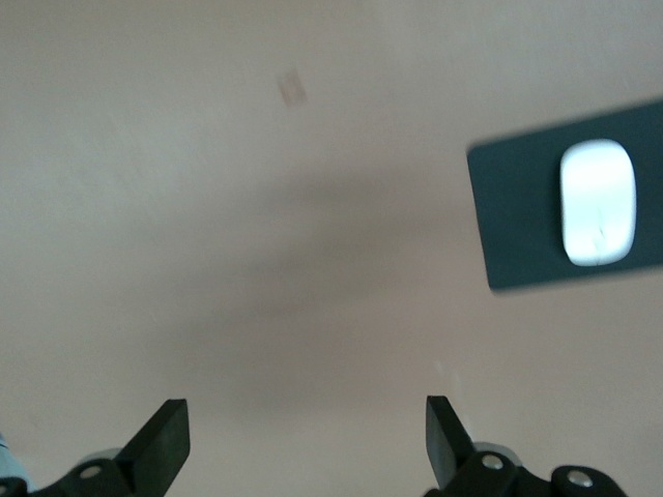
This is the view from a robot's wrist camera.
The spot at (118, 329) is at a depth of 0.550m.
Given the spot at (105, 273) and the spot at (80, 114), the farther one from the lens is the spot at (105, 273).
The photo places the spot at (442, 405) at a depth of 0.138m.
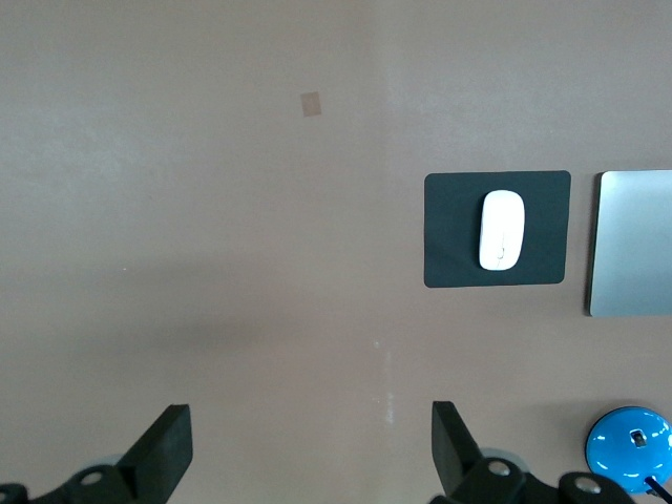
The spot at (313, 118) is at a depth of 0.545m.
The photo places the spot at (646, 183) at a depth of 0.564m.
